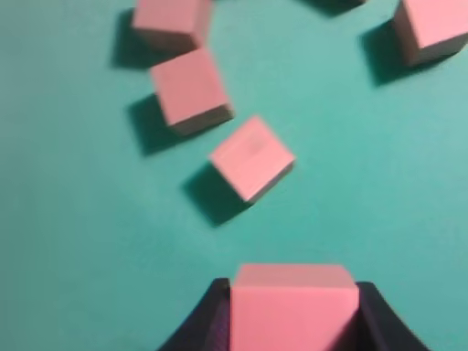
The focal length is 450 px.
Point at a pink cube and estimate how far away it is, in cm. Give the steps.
Pixel: (293, 311)
Edge pixels: (230, 339), (354, 342)
Size in the image = sqrt((354 - 230)^2 + (342 - 339)^2) = 124 px
Actual size: about 2.8 cm
Distance = focal length * actual size / size in the image = 450 * 2.8 / 124 = 10.2 cm
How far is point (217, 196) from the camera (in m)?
0.243
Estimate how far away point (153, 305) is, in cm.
24.0
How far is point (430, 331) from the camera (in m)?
0.234
